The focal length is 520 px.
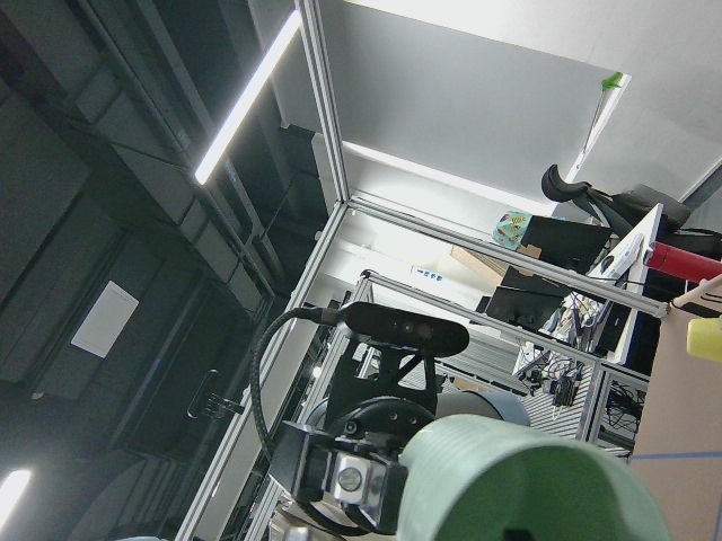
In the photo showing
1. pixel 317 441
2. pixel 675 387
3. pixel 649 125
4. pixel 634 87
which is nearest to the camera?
pixel 317 441

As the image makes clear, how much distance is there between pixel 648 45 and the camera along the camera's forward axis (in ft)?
9.04

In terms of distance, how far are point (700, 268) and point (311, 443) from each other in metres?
1.27

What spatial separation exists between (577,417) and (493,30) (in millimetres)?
2251

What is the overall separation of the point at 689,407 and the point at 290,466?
1107mm

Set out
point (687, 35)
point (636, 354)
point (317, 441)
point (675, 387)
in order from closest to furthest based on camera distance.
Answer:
1. point (317, 441)
2. point (675, 387)
3. point (636, 354)
4. point (687, 35)

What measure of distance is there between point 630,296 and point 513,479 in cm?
130.8

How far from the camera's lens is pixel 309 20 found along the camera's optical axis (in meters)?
0.87

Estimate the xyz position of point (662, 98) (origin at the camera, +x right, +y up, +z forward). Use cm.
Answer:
(175.1, 98.9, 301.3)

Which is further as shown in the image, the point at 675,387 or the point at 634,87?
the point at 634,87

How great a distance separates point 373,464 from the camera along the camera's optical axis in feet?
0.65

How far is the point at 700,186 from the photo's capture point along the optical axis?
11.471ft

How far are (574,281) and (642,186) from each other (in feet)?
4.63

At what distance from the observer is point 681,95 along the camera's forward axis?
2.95m

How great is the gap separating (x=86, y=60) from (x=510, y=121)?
271.5 centimetres

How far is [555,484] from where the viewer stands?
0.18 m

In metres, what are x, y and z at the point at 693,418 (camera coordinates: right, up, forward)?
(0.661, -0.299, 1.033)

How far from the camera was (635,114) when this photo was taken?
10.476 feet

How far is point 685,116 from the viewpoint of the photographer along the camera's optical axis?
3062 millimetres

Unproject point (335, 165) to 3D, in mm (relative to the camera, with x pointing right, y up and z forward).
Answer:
(-62, 252, 1266)

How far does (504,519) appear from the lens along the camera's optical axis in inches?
7.78

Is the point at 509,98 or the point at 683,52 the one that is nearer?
the point at 683,52
